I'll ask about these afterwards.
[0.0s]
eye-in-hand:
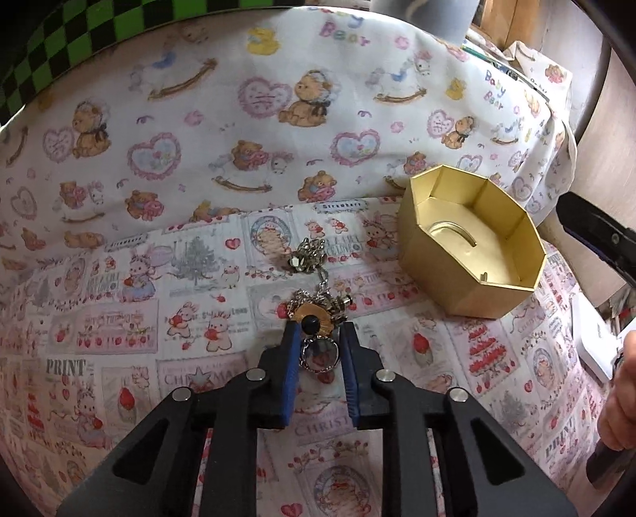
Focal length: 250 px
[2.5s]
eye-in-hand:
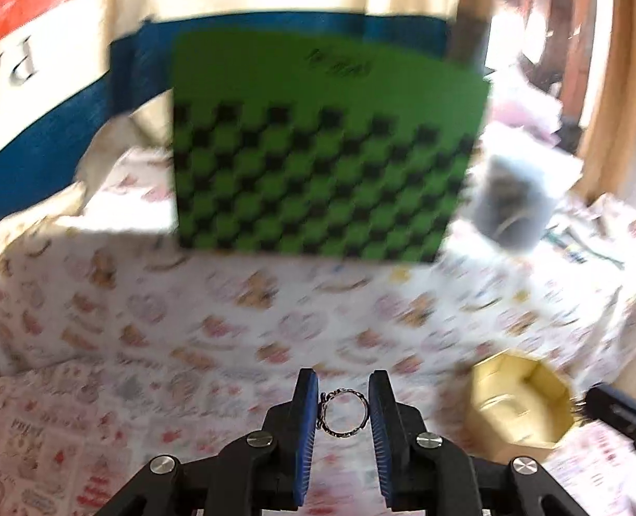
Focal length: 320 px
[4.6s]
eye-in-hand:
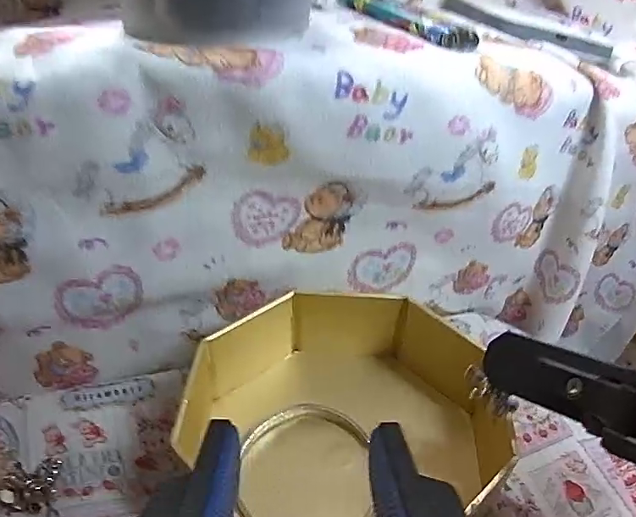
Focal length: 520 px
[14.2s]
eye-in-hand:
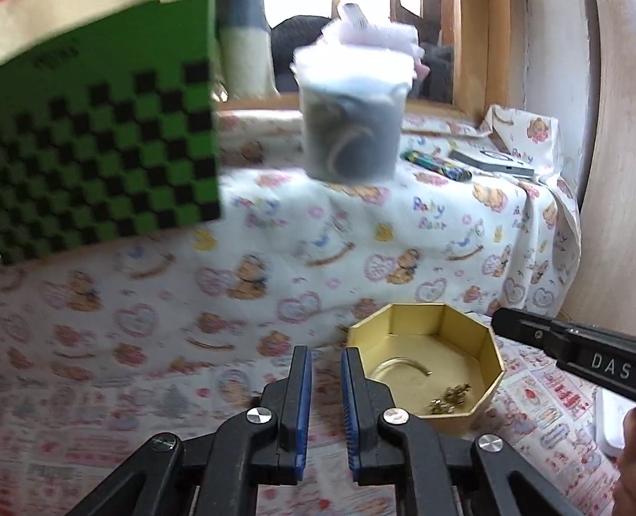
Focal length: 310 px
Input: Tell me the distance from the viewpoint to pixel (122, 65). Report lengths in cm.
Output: 11.2
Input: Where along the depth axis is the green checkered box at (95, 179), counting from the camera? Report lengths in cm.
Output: 13.7
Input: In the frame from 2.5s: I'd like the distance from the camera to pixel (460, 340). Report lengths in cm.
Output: 28.2
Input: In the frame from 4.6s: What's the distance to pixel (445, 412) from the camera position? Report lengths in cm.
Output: 22.1
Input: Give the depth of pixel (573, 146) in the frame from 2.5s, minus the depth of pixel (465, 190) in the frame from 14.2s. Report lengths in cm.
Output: 13.1
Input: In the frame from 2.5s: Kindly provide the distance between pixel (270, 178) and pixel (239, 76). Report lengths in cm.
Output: 5.9
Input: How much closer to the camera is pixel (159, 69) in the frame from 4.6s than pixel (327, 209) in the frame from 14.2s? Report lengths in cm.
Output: 6.1
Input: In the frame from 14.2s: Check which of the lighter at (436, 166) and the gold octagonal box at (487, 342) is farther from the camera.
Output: lighter
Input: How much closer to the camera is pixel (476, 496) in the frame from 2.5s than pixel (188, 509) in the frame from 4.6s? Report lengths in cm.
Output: 3.3
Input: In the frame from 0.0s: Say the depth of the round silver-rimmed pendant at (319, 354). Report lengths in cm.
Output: 12.5
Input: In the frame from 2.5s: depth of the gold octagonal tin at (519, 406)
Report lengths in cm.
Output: 26.1
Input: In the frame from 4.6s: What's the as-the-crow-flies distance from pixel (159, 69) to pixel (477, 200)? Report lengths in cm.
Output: 15.3
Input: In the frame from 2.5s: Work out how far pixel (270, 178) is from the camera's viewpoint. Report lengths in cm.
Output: 17.0
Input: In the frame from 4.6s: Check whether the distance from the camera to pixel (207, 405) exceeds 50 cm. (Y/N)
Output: N
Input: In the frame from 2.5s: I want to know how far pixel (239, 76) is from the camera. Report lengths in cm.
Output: 13.8
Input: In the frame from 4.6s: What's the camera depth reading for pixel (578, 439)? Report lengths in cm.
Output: 22.9
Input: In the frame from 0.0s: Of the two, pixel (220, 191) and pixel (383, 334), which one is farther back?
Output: pixel (220, 191)
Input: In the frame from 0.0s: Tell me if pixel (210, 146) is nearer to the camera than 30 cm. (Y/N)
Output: Y
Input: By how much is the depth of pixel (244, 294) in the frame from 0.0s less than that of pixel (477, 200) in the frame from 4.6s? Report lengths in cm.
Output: 9.6
